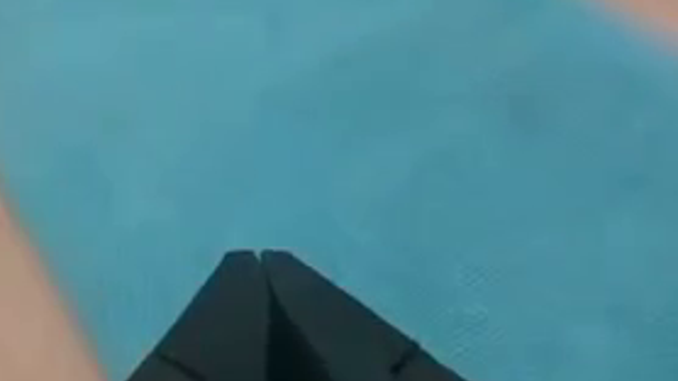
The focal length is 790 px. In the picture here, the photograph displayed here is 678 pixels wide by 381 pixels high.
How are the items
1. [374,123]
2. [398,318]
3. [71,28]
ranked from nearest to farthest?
[398,318]
[374,123]
[71,28]

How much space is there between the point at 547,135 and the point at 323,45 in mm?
65

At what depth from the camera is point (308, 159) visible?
8.06 inches

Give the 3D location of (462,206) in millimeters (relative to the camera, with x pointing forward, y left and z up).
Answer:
(194, -27, -3)

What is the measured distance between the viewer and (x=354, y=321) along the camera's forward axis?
8.5 cm

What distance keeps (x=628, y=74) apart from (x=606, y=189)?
36 millimetres

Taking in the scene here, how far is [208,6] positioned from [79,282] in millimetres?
98

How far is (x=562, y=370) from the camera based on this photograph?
0.17 meters

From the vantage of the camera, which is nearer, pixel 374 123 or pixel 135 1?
pixel 374 123

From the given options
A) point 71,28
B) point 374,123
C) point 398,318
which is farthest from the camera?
point 71,28

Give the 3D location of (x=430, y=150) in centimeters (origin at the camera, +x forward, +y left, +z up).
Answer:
(20.4, -2.1, 1.0)

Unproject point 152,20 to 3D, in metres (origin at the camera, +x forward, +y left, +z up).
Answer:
(0.240, 0.058, 0.053)

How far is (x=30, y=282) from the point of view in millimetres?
191

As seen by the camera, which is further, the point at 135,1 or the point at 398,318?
the point at 135,1

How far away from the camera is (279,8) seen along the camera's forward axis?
0.24 meters

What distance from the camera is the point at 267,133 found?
0.692 feet

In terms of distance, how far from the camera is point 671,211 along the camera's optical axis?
189 millimetres

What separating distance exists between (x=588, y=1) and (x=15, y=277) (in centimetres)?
16.9

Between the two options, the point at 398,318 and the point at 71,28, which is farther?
the point at 71,28

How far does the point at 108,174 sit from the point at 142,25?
57 millimetres

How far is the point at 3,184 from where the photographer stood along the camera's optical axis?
8.25 inches

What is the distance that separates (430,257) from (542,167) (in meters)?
0.04

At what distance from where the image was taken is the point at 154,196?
20.2 cm
